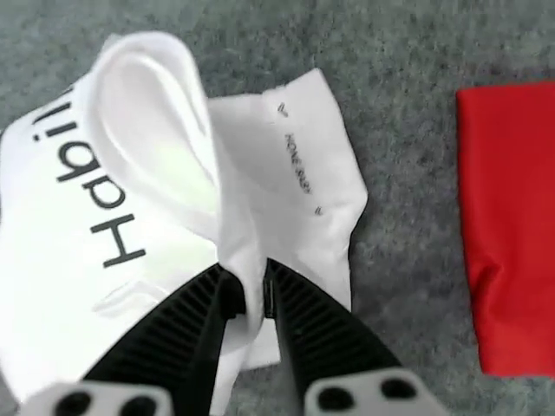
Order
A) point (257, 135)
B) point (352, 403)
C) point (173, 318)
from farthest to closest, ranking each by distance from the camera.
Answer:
1. point (257, 135)
2. point (173, 318)
3. point (352, 403)

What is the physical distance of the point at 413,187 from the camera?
19.8cm

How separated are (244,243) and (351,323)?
0.153 feet

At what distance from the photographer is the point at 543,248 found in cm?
18.8

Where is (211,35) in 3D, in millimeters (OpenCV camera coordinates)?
(-25, -76, 179)

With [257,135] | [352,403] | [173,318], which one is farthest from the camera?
[257,135]

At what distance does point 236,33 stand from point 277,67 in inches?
0.94

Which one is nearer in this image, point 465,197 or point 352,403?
point 352,403

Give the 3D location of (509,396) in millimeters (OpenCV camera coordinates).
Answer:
(140, 110, 225)

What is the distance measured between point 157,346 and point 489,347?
6.88 inches

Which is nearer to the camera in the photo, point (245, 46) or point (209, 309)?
point (209, 309)

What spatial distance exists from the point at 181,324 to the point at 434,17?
17.7cm

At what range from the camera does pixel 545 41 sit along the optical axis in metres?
0.192

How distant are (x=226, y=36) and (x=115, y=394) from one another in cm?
15.4

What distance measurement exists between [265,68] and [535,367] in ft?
0.641

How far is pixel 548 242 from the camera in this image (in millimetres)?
188

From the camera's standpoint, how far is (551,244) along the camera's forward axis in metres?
0.187

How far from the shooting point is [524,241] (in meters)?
0.188

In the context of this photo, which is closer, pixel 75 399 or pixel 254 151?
pixel 75 399

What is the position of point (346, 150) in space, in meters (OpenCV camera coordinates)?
(0.035, -0.023, 0.172)

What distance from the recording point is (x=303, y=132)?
0.564 ft

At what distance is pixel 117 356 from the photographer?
86mm

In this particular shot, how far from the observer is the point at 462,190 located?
0.628 feet
